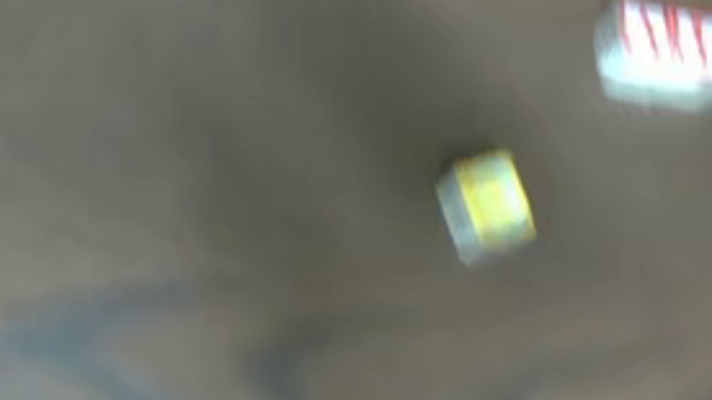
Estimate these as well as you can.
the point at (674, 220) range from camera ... 0.44m.
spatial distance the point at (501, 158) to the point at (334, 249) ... 0.09m.
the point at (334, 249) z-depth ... 0.40m.
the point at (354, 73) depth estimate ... 0.43m.
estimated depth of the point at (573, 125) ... 0.45m.
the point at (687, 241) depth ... 0.44m.
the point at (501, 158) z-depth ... 0.40m.
